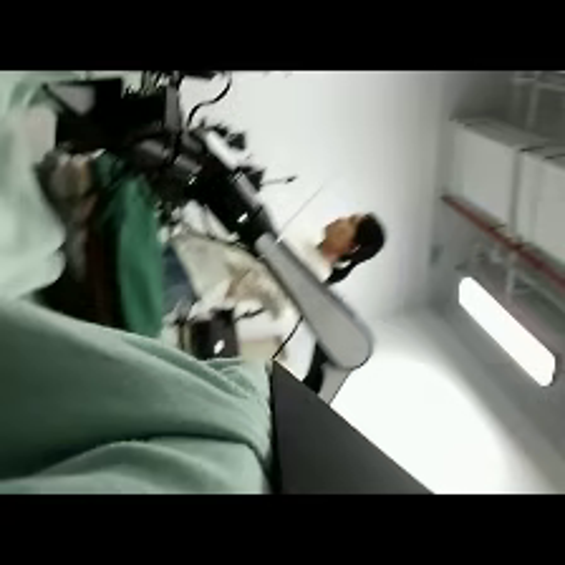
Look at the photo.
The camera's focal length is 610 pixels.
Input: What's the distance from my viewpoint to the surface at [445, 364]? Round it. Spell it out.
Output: Seventeen feet
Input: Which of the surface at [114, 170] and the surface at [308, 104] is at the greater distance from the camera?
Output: The surface at [308, 104]
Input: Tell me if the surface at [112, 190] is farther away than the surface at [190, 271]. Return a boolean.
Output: False
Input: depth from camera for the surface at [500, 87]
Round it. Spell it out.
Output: Fifteen feet
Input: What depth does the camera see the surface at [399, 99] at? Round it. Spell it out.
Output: Fifteen feet
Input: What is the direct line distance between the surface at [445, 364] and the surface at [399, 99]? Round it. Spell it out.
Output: Seven feet
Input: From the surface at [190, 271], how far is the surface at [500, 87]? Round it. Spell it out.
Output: Eleven feet
